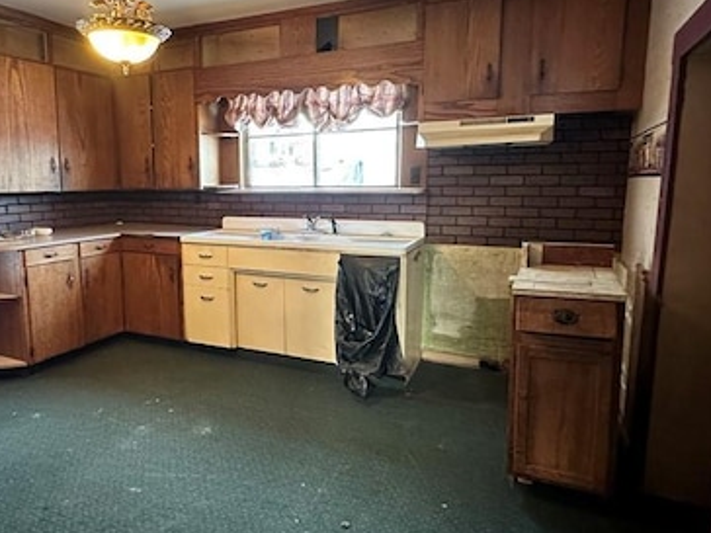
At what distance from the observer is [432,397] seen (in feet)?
10.4

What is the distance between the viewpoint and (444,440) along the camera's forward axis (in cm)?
267

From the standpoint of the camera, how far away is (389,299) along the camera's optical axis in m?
3.12

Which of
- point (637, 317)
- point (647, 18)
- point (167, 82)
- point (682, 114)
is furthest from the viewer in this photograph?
point (167, 82)

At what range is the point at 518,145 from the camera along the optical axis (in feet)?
11.0

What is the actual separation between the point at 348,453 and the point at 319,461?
0.52 feet

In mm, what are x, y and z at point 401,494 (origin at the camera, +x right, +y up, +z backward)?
(171, -958, -2202)

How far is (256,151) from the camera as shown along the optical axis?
13.2ft

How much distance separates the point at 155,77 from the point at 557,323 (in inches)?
139

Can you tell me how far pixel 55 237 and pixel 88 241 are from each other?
0.91ft

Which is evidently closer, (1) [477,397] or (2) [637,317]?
(2) [637,317]

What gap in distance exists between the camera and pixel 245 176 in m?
4.06

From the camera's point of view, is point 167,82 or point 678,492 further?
point 167,82

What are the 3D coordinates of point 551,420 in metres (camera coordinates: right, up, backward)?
(0.77, -0.62, -2.19)

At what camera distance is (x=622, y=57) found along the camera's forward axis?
2948 millimetres

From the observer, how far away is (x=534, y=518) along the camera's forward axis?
2119mm

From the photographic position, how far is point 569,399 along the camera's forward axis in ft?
7.10

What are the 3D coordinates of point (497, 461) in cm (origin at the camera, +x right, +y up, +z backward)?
(63, -91, -250)

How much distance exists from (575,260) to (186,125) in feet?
9.67

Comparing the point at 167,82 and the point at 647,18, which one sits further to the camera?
the point at 167,82

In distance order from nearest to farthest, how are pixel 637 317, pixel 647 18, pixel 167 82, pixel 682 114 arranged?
pixel 682 114 < pixel 637 317 < pixel 647 18 < pixel 167 82

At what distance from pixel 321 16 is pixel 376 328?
219 cm

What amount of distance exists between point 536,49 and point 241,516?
290 cm
